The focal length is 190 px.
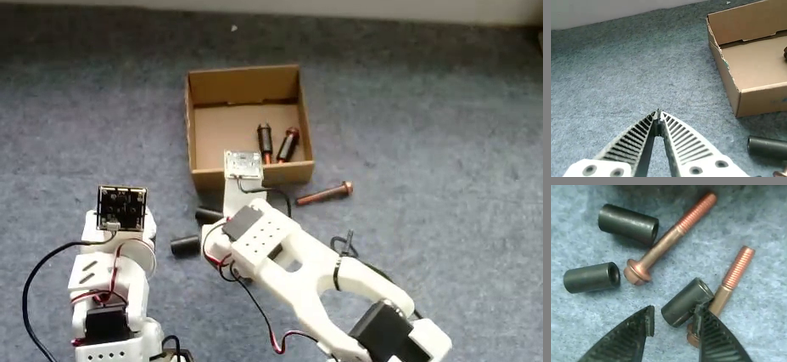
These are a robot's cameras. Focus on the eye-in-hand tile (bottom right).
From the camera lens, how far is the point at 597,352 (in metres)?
0.082

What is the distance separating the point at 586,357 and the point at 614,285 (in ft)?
0.197

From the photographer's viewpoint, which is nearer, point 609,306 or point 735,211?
point 735,211

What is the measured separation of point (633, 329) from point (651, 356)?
0.066m

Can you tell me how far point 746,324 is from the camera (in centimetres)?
13.7

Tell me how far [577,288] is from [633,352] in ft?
0.233

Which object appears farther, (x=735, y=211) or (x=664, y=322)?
(x=664, y=322)

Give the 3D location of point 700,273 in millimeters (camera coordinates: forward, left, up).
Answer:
(132, -22, 0)

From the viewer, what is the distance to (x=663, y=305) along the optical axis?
0.143 metres

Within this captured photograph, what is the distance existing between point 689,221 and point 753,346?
0.333 ft

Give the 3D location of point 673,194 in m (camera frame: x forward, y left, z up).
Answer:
(0.122, -0.003, 0.050)

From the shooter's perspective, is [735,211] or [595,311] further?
[595,311]

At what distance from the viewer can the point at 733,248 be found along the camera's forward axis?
12.5 centimetres

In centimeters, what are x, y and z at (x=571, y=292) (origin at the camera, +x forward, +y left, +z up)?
(13.5, 6.8, -1.3)

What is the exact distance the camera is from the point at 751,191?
11.5cm

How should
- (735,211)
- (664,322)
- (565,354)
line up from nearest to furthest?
1. (735,211)
2. (664,322)
3. (565,354)

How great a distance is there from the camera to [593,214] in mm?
132

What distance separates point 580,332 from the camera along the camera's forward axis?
15.9cm

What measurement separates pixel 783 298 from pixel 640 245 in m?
0.104

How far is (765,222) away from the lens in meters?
0.118

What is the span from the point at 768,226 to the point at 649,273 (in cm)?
8.2

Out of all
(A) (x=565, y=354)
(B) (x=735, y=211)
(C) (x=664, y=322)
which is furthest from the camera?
(A) (x=565, y=354)

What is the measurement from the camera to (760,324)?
136mm
